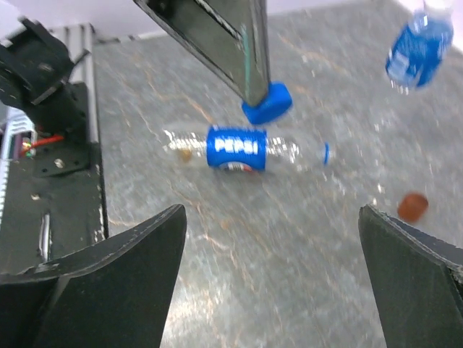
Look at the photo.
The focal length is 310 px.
In the image, should the blue cap @ (260, 114) move up or down to reach the bottle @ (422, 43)?
Up
If the robot picked up the bottle, which horizontal direction would it need to carry it to reach the blue cap @ (260, 114)?
Left
The bottle is the goal; which way does the blue cap @ (260, 114) move relative to the camera: farther or closer?
Farther
